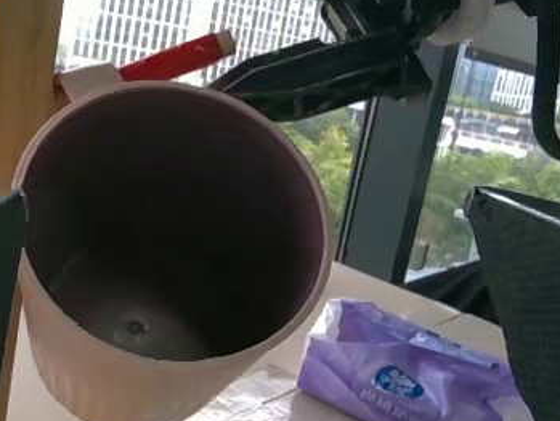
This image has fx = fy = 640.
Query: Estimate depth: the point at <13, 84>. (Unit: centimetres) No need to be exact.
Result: 16 cm
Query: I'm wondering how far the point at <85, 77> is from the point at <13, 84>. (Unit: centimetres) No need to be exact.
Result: 2 cm
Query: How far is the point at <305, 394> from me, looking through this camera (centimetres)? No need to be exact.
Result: 47 cm
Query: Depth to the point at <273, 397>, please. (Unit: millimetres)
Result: 452 mm
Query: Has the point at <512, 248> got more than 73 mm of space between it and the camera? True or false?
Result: true
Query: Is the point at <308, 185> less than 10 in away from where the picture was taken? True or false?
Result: true
